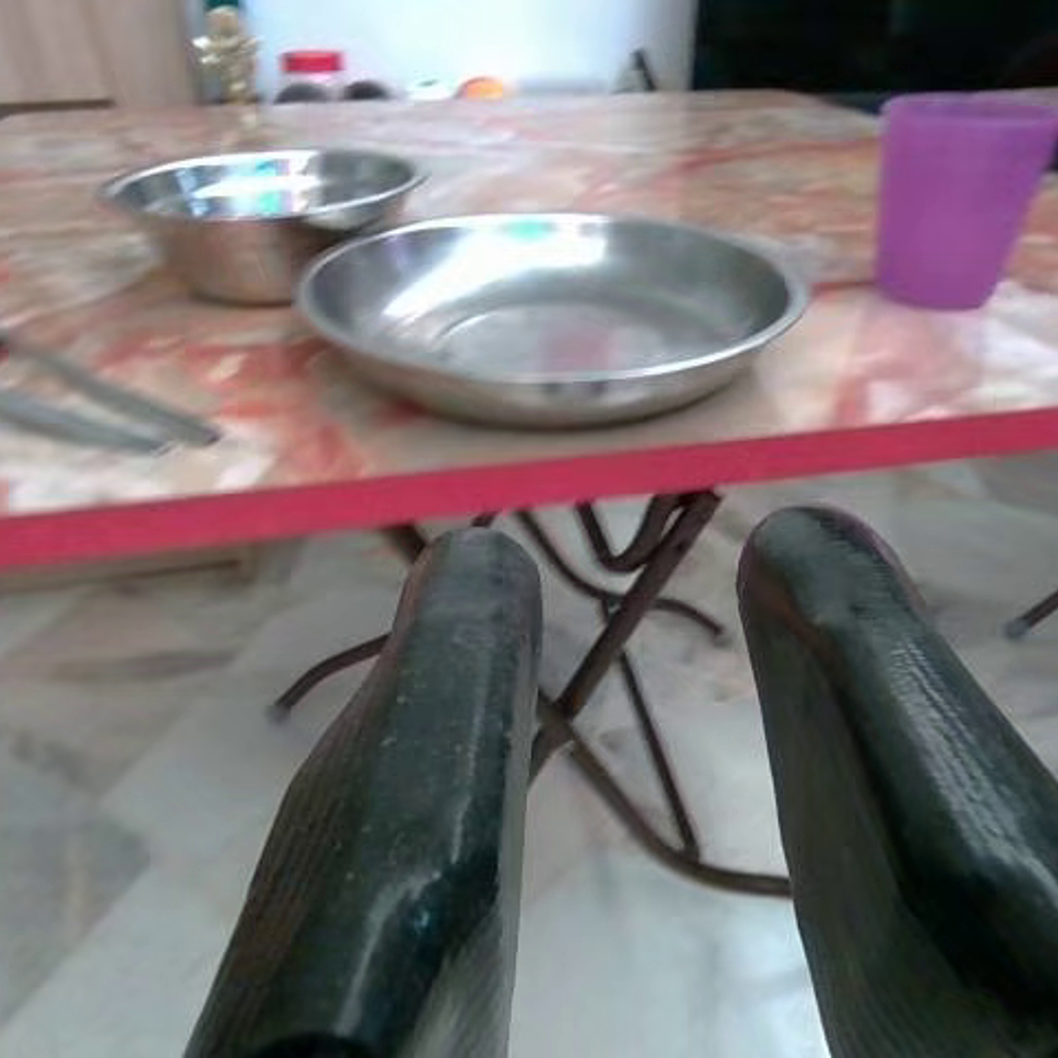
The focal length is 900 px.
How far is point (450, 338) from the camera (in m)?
0.37
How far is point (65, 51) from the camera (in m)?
1.00
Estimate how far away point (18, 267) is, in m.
0.47
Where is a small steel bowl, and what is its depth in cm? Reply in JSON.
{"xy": [512, 318], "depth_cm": 38.5}
